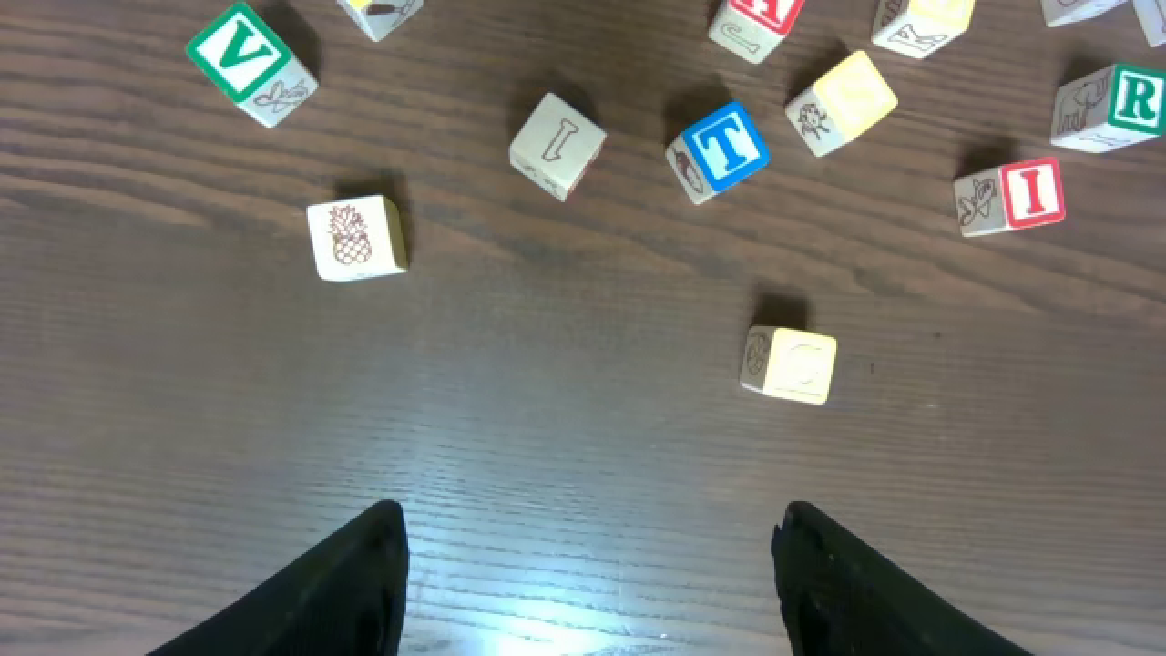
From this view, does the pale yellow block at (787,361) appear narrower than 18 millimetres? No
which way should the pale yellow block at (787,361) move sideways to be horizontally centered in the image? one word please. left
